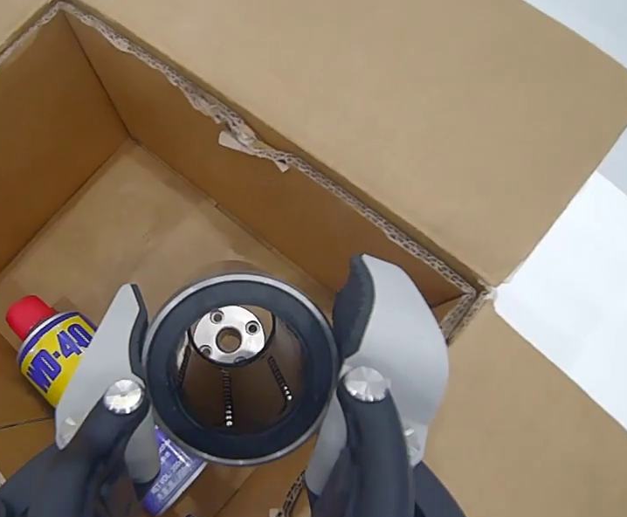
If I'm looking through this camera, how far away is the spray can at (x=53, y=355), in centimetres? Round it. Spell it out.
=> twenty-six centimetres
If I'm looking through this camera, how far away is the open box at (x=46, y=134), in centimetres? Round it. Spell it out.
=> thirty centimetres
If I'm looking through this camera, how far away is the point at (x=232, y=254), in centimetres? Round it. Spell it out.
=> thirty-six centimetres
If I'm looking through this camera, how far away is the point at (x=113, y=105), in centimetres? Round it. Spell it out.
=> thirty-three centimetres
